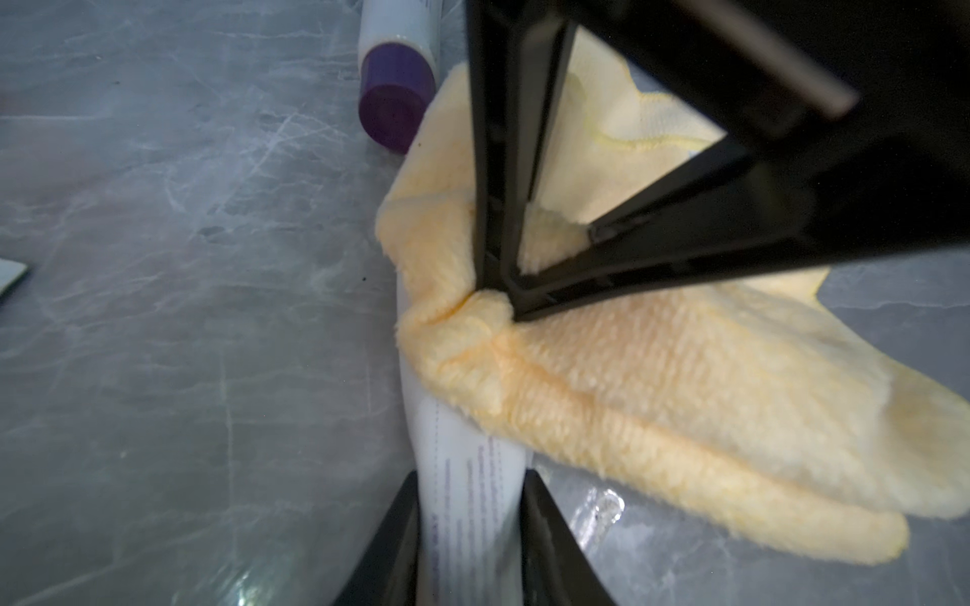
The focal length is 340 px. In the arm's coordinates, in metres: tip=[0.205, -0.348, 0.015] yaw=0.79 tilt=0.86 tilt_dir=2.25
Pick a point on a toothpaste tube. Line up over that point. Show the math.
Toothpaste tube: at (473, 525)
Spot straight below the gripper: (477, 490)
Gap right in the image ≈ -0.003 m
Gap up in the image ≈ -0.006 m
Image right, in the arm's axes = (cos(yaw), sin(yaw)) = (cos(0.79), sin(0.79)) = (0.704, 0.710)
Image up, in the arm's axes = (-sin(yaw), cos(yaw)) = (-0.710, 0.704)
Move = gap right * image right + gap up * image up = -0.003 * (0.704, 0.710) + (-0.006) * (-0.710, 0.704) = (0.002, -0.006) m
New position = tip + move = (0.205, -0.348) + (0.002, -0.006) = (0.207, -0.354) m
Distance to move = sqrt(0.002^2 + (-0.006)^2) = 0.006 m
Lined up before moving (within 0.02 m)? 0.006 < 0.02, so yes
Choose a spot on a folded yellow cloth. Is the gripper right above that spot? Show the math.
Folded yellow cloth: at (657, 378)
Spot straight below the gripper: (477, 490)
Gap right in the image ≈ 0.036 m
Gap up in the image ≈ 0.023 m
Image right, in the arm's axes = (cos(yaw), sin(yaw)) = (cos(0.79), sin(0.79)) = (0.704, 0.710)
Image up, in the arm's axes = (-sin(yaw), cos(yaw)) = (-0.710, 0.704)
Move = gap right * image right + gap up * image up = 0.036 * (0.704, 0.710) + 0.023 * (-0.710, 0.704) = (0.009, 0.042) m
New position = tip + move = (0.205, -0.348) + (0.009, 0.042) = (0.214, -0.306) m
Distance to move = sqrt(0.009^2 + 0.042^2) = 0.043 m
Lined up (within 0.02 m)? 0.043 >= 0.02, so no
